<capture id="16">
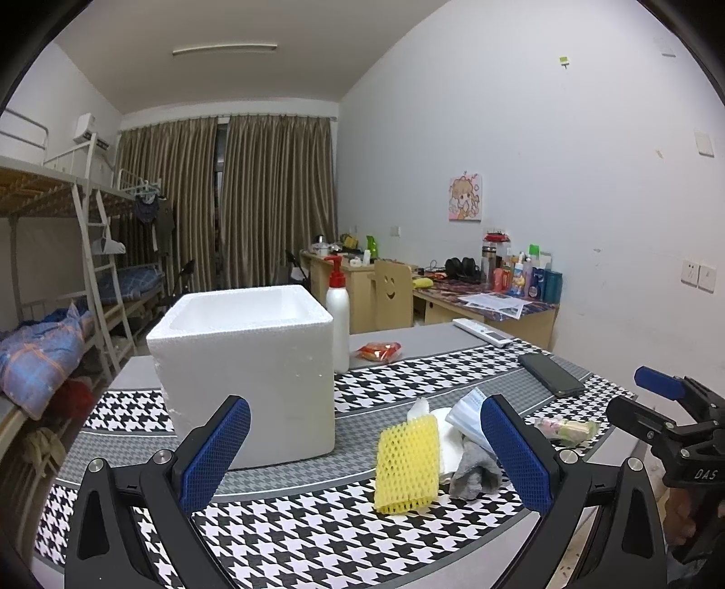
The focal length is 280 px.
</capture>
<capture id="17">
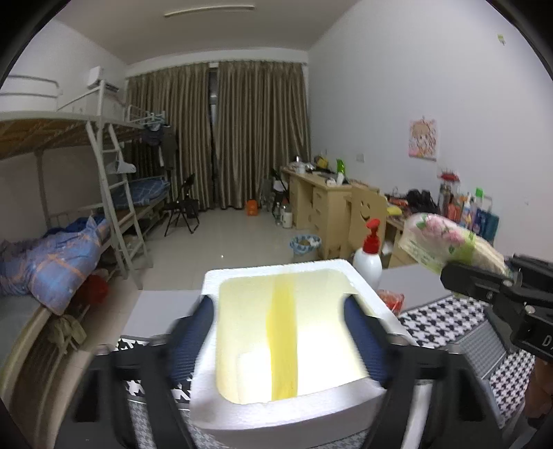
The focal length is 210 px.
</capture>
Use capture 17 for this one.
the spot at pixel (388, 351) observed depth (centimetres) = 6.2
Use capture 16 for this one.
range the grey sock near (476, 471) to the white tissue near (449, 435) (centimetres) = 7.9
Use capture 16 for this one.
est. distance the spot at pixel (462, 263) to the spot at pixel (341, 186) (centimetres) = 271.1
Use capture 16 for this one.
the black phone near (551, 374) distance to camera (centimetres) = 43.4
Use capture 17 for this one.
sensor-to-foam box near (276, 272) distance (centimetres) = 23.9
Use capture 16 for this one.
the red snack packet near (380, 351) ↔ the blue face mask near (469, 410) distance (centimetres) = 28.3
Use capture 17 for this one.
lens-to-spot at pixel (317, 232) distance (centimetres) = 211.6
